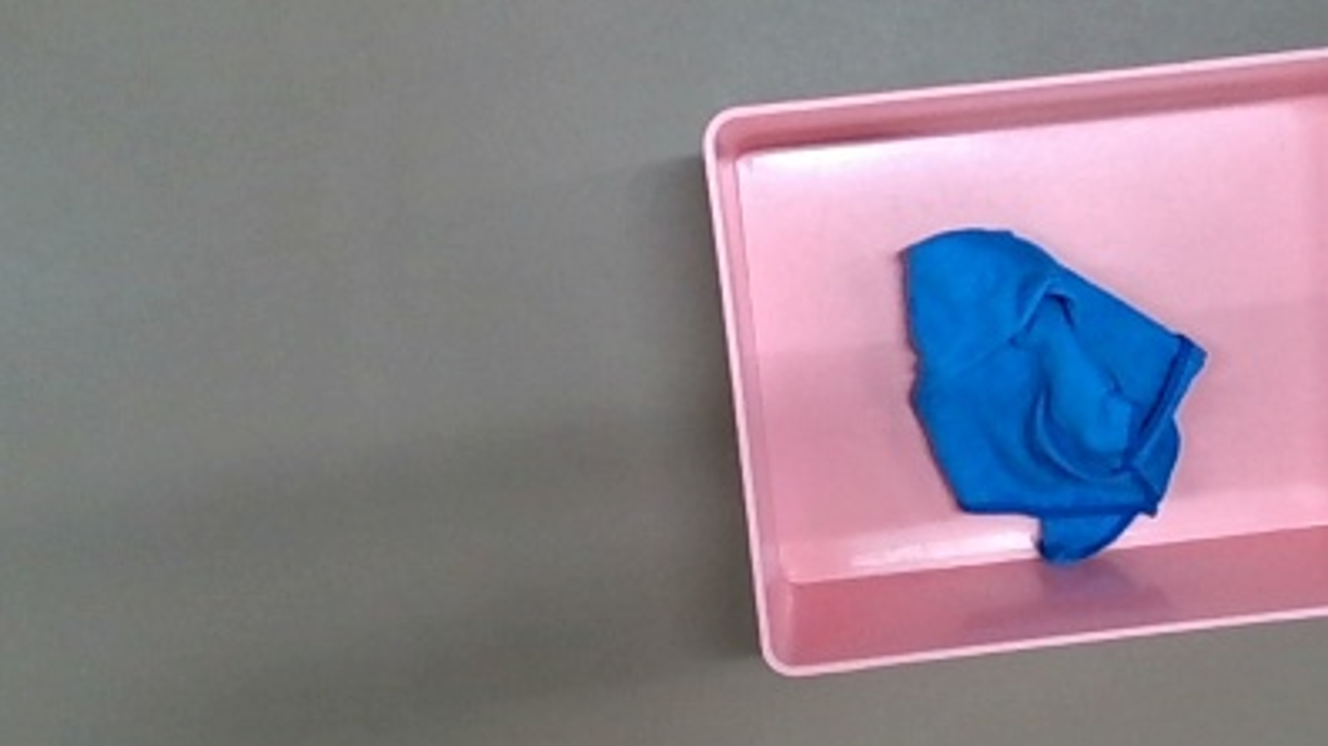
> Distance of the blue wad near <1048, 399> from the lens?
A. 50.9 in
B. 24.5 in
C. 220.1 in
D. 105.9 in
B
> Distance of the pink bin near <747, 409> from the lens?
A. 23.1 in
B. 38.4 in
A
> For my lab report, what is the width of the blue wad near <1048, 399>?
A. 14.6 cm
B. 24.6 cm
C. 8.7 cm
A
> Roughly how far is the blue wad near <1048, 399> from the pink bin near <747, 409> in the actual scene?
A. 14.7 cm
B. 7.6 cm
A
